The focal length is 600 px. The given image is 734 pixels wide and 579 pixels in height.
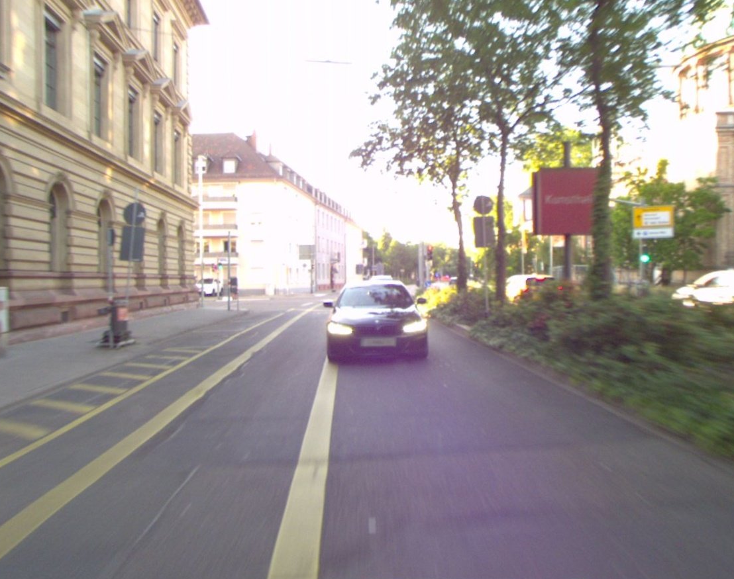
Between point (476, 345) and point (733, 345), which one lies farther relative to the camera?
point (476, 345)

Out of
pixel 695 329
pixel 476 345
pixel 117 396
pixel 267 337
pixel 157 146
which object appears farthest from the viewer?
pixel 157 146

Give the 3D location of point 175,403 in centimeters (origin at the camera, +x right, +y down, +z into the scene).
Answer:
(-270, 160, 858)

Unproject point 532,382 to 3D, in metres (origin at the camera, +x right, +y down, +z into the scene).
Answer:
(2.47, 1.38, 8.99)

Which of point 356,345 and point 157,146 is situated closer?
point 356,345

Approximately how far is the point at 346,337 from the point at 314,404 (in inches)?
105

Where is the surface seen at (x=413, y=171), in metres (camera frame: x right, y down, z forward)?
(1.61, -4.09, 20.76)

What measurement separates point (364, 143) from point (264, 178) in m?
38.1

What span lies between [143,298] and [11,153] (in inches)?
404

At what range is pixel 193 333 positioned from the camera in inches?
801

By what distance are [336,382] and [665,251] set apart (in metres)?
30.2

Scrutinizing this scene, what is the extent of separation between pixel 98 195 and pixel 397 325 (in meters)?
13.1

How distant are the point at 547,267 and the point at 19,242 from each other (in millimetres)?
52490

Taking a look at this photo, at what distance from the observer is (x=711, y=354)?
242 inches

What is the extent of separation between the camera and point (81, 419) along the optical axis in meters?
7.81

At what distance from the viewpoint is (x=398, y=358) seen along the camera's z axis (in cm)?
1219

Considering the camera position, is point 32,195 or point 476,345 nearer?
point 476,345

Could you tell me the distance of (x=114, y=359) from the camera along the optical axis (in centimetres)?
1341

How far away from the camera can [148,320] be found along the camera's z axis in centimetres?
2359

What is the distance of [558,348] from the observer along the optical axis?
8673 mm

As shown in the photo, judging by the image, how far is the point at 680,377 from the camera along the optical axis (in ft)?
22.9

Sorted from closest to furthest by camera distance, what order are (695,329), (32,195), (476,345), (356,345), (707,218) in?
(695,329), (356,345), (476,345), (32,195), (707,218)

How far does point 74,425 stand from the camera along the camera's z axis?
24.7 ft
